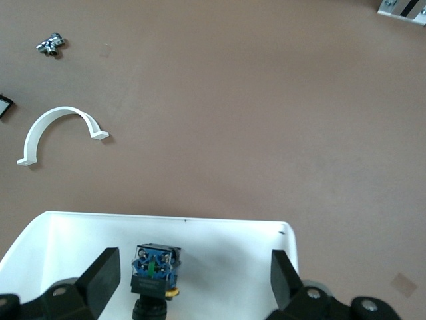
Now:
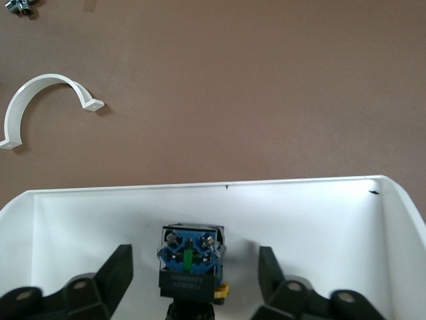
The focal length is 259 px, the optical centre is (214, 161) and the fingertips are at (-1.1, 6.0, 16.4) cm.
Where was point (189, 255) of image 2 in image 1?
[152, 266]
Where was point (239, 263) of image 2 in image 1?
[189, 274]
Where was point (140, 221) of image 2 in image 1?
[124, 239]
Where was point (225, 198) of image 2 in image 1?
[184, 228]
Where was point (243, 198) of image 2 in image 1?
[196, 229]
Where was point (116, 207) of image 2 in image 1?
[109, 228]
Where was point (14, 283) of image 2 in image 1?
[30, 278]
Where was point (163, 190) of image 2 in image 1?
[141, 219]
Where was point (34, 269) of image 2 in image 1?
[45, 269]
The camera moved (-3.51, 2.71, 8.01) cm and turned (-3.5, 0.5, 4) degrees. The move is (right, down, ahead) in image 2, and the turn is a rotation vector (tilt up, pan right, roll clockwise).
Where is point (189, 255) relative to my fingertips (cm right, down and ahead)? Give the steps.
Match in image 1: (152, 266)
Lens distortion: small
Corrected for the turn = (152, 266) rotated by (3.5, -0.5, -4) degrees = (158, 252)
Disparity in x = 158 - 189 = -31 px
Pixels from centre = 158 - 214 = -56 px
Depth = (focal length * move right - pixels from centre * move ahead) / disparity = (259 * (-3.51) - (-56) * 8.01) / (-31) = (-909.09 - (-448.56)) / (-31) = -460.53 / (-31) = 14.9 cm
Right of the camera = (x - centre x) * depth / focal length = (189 - 214) * 14.9 / 259 = -1.4 cm
Down from the camera = (y - centre y) * depth / focal length = (255 - 161) * 14.9 / 259 = 5.4 cm
Offset = (right, down, depth) - fingertips = (-1.4, 5.4, 14.9) - (-1.1, 6.0, 16.4) = (-0.3, -0.6, -1.5) cm
Would the fingertips close on that exact spot? yes
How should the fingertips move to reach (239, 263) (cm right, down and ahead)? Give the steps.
Match in image 1: (189, 274)
Lens distortion: small
Corrected for the turn = (189, 274) rotated by (3.5, -0.5, -4) degrees = (195, 257)
Disparity in x = 195 - 239 = -44 px
Pixels from centre = 195 - 214 = -19 px
Depth = (focal length * move right - pixels from centre * move ahead) / disparity = (259 * (-3.51) - (-19) * 8.01) / (-44) = (-909.09 - (-152.19)) / (-44) = -756.9 / (-44) = 17.2 cm
Right of the camera = (x - centre x) * depth / focal length = (239 - 214) * 17.2 / 259 = 1.7 cm
Down from the camera = (y - centre y) * depth / focal length = (263 - 161) * 17.2 / 259 = 6.8 cm
Offset = (right, down, depth) - fingertips = (1.7, 6.8, 17.2) - (-1.1, 6.0, 16.4) = (2.8, 0.8, 0.8) cm
Would the fingertips close on that exact spot? maybe
